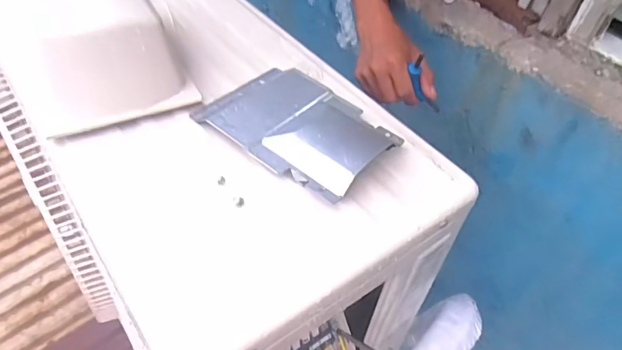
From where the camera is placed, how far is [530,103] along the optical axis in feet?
1.905

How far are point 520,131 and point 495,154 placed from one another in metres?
0.059

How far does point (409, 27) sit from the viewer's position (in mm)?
685

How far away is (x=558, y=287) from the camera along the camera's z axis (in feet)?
2.181

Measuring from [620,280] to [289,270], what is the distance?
47.4 cm

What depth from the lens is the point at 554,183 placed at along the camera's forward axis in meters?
0.606

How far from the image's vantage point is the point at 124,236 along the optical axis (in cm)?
34.2

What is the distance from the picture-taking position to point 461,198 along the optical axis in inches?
15.67

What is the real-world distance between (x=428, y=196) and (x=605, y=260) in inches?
13.61

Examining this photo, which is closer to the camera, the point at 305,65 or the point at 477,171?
the point at 305,65

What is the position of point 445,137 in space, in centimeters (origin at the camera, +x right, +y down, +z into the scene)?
(20.8, -5.8, 72.2)

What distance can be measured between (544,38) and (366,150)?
370mm

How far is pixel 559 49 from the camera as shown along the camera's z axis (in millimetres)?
594

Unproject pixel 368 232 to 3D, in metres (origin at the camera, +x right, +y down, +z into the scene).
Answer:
(0.045, 0.045, 0.365)

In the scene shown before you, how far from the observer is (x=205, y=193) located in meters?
0.376

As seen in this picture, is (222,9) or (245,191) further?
(222,9)

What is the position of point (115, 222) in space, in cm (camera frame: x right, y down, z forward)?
(-14.5, 3.5, 34.7)

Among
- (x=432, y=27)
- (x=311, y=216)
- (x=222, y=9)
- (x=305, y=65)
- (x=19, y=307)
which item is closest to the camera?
(x=311, y=216)

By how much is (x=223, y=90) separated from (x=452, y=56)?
34.6 cm

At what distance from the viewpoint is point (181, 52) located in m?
0.500

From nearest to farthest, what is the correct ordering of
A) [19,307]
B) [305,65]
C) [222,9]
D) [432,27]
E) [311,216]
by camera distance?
[311,216]
[305,65]
[222,9]
[432,27]
[19,307]

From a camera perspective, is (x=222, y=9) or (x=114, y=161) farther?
(x=222, y=9)

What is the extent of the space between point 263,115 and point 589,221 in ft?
1.442
